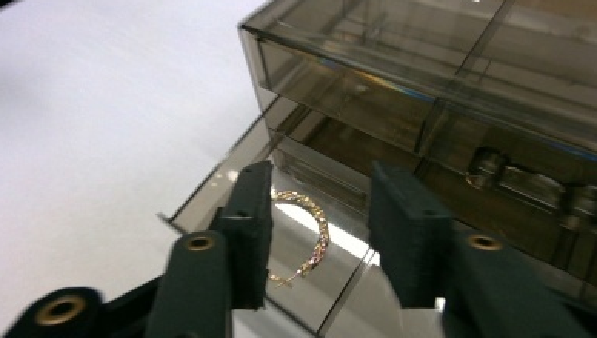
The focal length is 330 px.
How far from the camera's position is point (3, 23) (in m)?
0.381

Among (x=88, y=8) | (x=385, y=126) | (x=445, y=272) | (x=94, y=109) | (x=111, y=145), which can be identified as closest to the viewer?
(x=445, y=272)

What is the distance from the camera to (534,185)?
0.324 feet

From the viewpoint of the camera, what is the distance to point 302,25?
0.150m

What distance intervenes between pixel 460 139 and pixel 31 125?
0.323 meters

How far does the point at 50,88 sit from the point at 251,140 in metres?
0.257

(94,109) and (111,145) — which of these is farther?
(94,109)

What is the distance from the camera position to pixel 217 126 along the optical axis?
0.815ft

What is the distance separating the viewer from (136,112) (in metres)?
0.268

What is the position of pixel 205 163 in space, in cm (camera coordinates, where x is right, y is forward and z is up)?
(-6.4, 22.9, 0.4)

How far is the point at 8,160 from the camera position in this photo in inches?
9.96

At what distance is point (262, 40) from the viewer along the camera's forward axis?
13.4cm

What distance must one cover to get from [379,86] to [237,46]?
22.1 cm

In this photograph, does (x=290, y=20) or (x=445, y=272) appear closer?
(x=445, y=272)

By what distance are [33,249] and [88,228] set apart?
0.035m

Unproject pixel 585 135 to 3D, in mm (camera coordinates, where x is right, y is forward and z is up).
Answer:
(75, 89, 9)

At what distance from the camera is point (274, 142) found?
0.586ft

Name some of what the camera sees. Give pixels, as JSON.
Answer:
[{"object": "gold hoop", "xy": [310, 232]}]
